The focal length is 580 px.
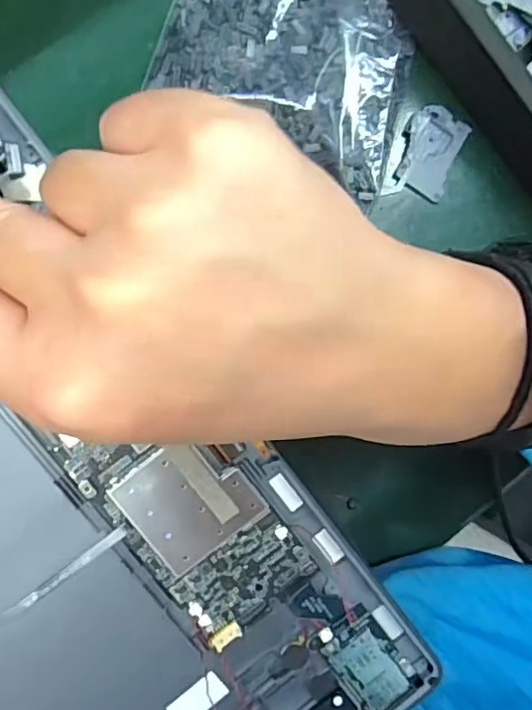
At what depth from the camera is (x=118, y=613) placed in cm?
19.4

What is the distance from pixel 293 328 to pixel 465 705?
0.612 ft

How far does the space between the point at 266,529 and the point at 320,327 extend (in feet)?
0.34

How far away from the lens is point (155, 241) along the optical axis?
102 millimetres

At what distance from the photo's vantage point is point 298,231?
0.370ft

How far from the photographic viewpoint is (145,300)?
0.10 metres

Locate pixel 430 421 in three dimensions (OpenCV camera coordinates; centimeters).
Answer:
(4.2, 1.7, 15.0)

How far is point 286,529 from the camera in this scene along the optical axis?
19.9 cm

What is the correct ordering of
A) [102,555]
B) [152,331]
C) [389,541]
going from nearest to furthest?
[152,331] < [102,555] < [389,541]

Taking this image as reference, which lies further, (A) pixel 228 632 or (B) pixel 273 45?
(B) pixel 273 45

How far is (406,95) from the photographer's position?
0.34 metres

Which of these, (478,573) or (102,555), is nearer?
(102,555)

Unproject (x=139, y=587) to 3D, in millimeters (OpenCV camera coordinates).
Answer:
(-42, 78, 194)

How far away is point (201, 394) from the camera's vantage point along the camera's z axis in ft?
0.38

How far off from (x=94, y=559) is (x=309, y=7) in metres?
0.29

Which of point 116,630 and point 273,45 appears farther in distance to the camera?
point 273,45

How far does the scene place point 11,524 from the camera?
0.19m

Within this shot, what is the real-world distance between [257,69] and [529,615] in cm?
29.2

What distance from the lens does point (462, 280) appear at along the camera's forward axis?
14.3 centimetres

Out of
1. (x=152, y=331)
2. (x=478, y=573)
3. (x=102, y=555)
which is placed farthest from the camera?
(x=478, y=573)

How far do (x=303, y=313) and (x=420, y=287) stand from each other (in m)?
0.04

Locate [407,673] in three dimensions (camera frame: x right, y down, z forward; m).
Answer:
(0.051, 0.115, 0.209)
